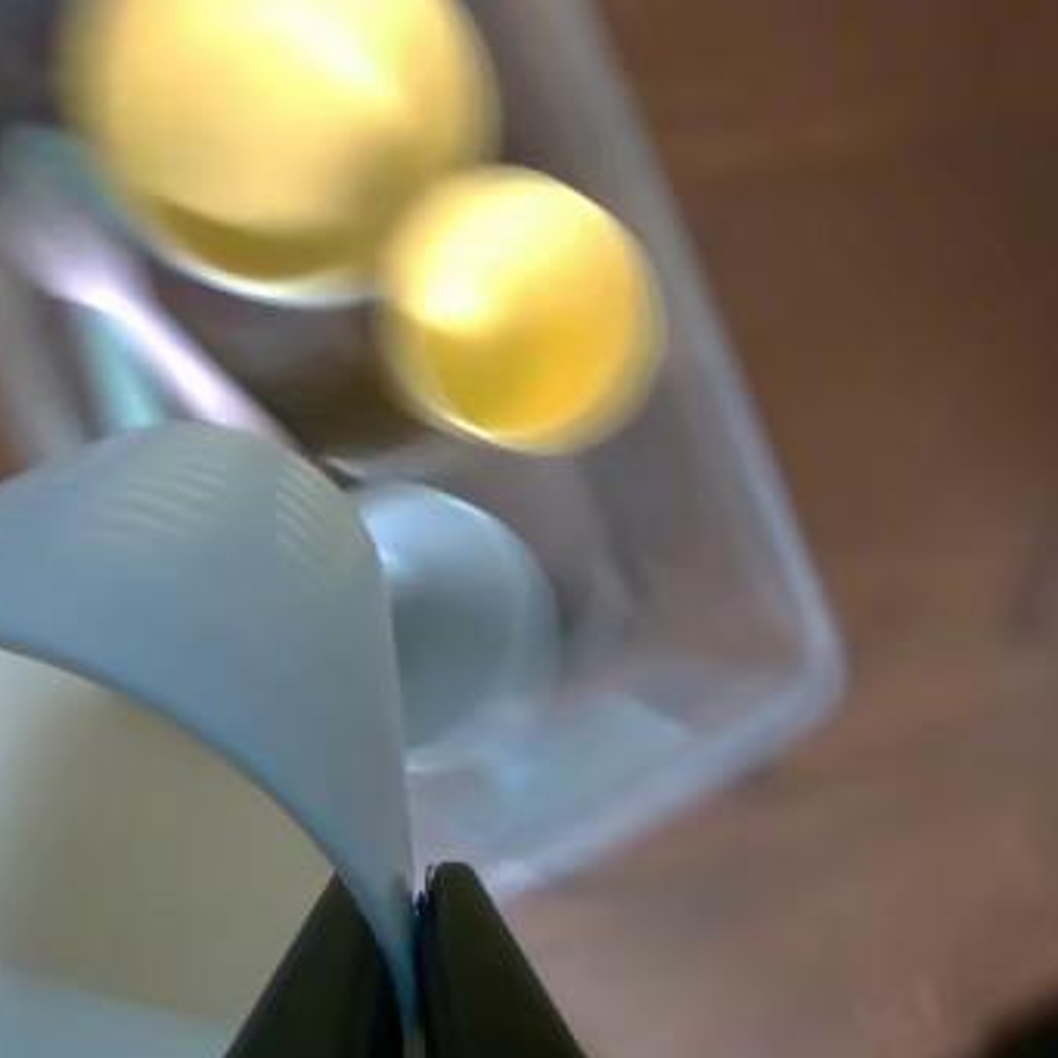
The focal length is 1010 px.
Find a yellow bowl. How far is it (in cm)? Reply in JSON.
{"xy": [522, 311], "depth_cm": 30.9}
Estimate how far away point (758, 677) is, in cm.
40.7
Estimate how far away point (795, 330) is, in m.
0.408
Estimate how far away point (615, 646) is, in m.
0.393
